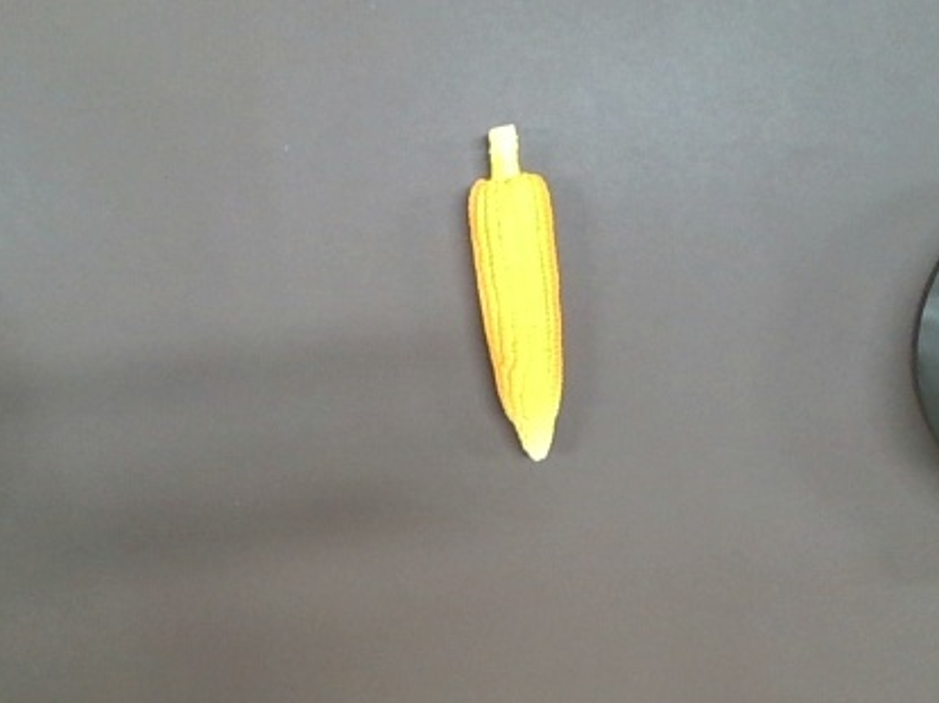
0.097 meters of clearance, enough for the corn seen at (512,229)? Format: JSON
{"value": true}
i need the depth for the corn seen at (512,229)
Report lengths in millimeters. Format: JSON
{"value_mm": 527}
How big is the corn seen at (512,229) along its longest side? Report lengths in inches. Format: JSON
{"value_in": 8.3}
